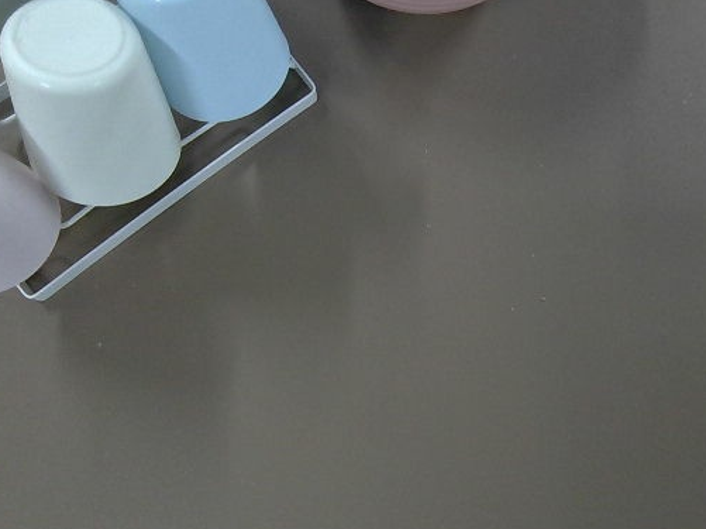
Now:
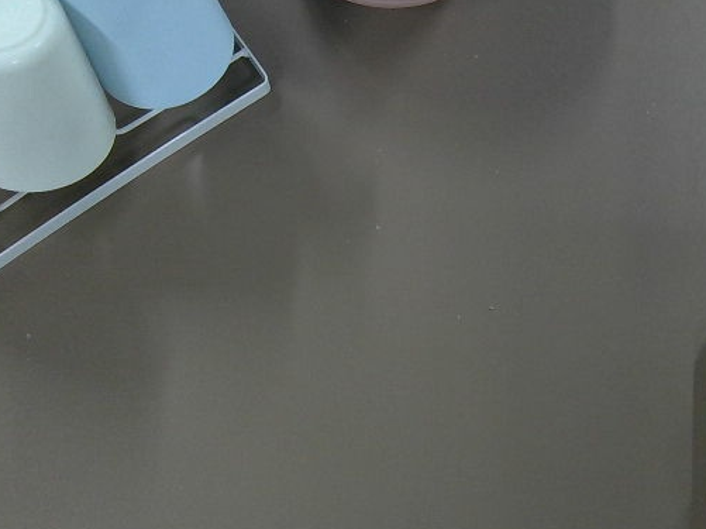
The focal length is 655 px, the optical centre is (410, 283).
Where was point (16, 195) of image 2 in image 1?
[83, 209]
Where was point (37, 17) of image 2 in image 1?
[116, 40]
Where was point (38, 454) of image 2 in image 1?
[115, 459]
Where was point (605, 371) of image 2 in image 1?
[658, 356]
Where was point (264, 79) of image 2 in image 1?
[311, 89]
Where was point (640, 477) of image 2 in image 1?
[698, 458]
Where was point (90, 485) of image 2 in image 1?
[166, 487]
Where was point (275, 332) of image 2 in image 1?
[335, 331]
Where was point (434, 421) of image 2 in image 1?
[494, 411]
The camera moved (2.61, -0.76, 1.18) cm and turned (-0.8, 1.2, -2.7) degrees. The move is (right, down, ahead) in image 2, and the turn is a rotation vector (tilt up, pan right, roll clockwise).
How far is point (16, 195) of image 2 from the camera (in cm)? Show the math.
In image 1: (83, 209)
Lens distortion: small
With the camera's turn undone = (83, 209) rotated by (0.8, -1.2, 2.7) degrees = (69, 183)
Parallax in x = 69 − 16 = 53 px
Pixels from centre = 69 − 410 = -341 px
Depth = (focal length × move right − pixels from centre × move ahead) ÷ parallax = (655 × 2.61 − (-341) × 1.18) ÷ 53 = (1709.55 − (-402.38)) ÷ 53 = 2111.93 ÷ 53 = 39.8 cm
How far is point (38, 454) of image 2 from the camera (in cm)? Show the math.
In image 1: (115, 459)
Lens distortion: small
With the camera's turn undone = (115, 459) rotated by (0.8, -1.2, 2.7) degrees = (92, 436)
Parallax in x = 92 − 38 = 54 px
Pixels from centre = 92 − 410 = -318 px
Depth = (focal length × move right − pixels from centre × move ahead) ÷ parallax = (655 × 2.61 − (-318) × 1.18) ÷ 54 = (1709.55 − (-375.24)) ÷ 54 = 2084.79 ÷ 54 = 38.6 cm
